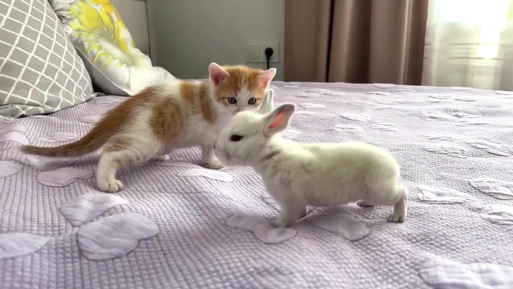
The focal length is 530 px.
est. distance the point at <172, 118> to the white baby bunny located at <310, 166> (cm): 22.2
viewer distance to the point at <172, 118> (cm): 61.0
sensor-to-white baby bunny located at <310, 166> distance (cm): 44.6
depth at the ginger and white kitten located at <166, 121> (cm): 60.7
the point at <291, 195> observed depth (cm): 44.4
